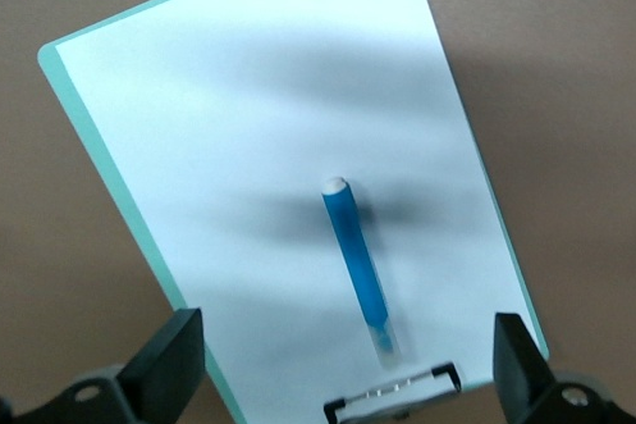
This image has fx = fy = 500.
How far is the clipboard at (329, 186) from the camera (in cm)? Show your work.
True size ≈ 22.1 cm
Edges: (148, 263), (468, 128)
Size in the image = sqrt((468 - 148)^2 + (263 - 128)^2) = 347 px
Depth = focal length * true size / size in the image = 500 * 22.1 / 347 = 31.8 cm
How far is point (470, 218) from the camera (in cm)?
31.1
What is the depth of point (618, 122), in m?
0.299
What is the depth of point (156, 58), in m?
0.287
